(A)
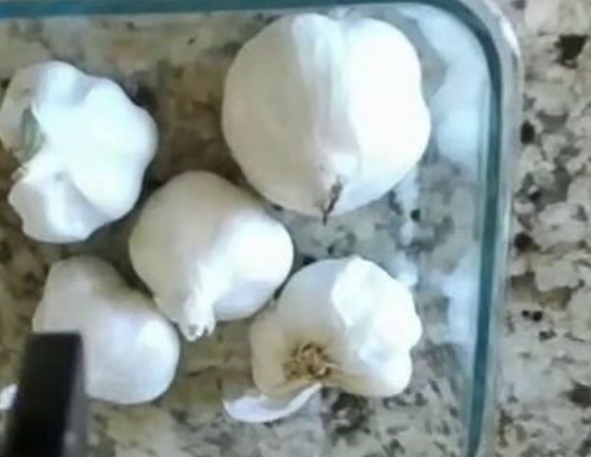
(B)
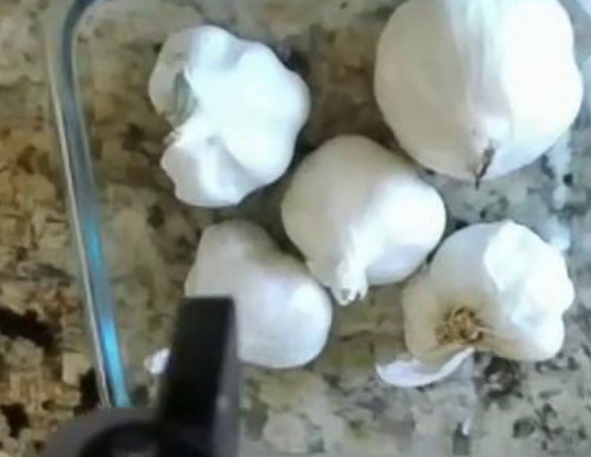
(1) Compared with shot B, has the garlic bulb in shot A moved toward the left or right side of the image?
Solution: Left.
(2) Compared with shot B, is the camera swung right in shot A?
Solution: Yes.
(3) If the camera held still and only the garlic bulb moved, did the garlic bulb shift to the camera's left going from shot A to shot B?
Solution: No.
